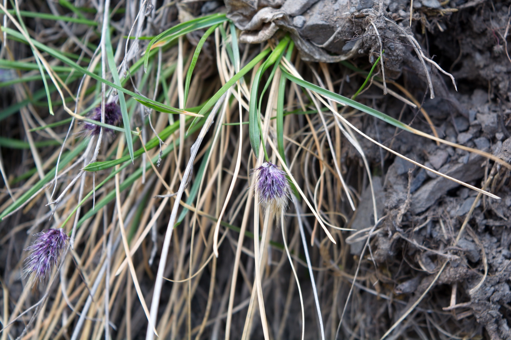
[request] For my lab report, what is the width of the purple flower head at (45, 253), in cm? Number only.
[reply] 1.1
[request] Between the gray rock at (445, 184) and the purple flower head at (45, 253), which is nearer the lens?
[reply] purple flower head
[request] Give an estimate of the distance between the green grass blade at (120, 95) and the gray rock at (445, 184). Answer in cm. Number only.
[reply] 13.6
